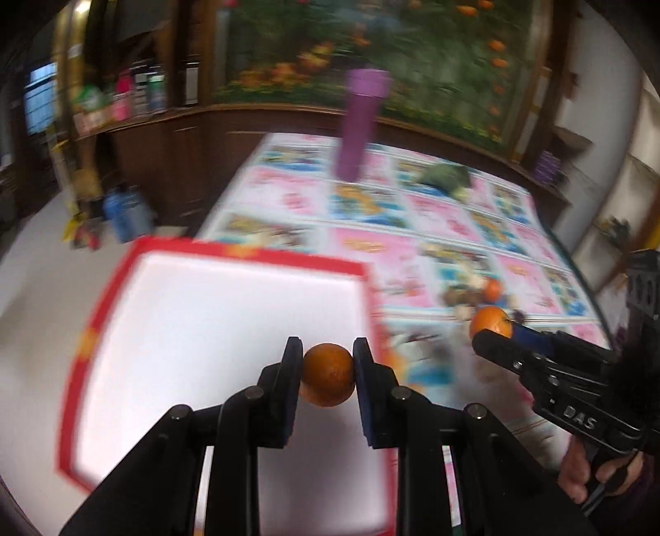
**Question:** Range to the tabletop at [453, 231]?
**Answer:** Depth: 40.3 centimeters.

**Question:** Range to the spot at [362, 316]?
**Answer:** Depth: 25.2 centimeters.

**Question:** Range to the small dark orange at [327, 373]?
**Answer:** Depth: 10.3 centimeters.

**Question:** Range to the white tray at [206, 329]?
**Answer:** Depth: 20.7 centimeters.

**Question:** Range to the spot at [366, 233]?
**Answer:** Depth: 35.6 centimeters.

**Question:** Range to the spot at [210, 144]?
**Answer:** Depth: 119.7 centimeters.

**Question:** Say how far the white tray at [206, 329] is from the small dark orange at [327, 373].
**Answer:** It comes to 15.0 centimeters.

